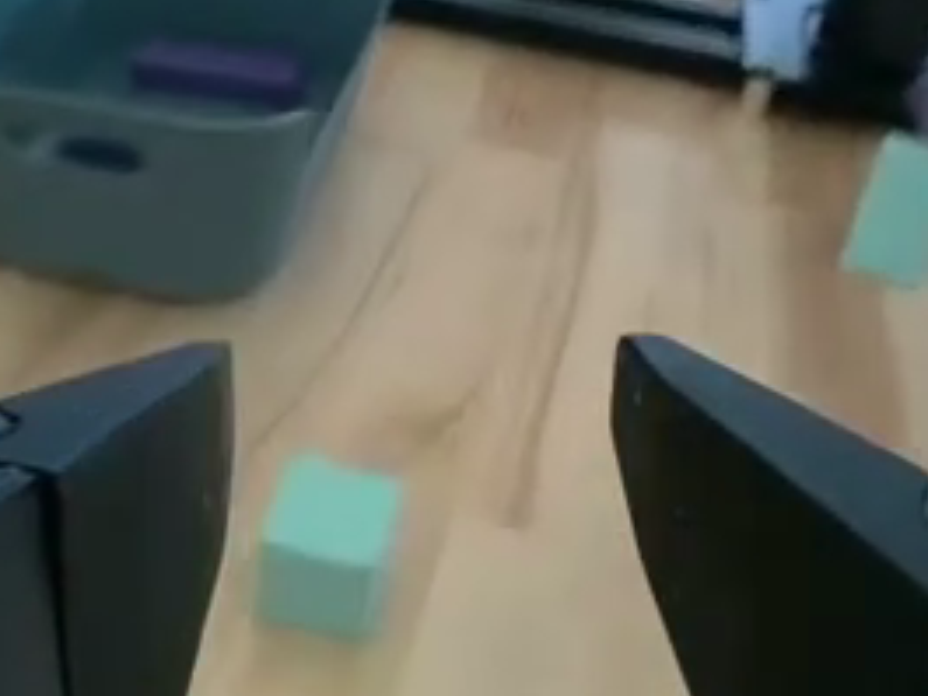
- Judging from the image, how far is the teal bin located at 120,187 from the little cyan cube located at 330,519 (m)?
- 0.132 meters.
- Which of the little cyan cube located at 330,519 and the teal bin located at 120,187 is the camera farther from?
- The teal bin.
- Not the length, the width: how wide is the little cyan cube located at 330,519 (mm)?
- 31 millimeters.
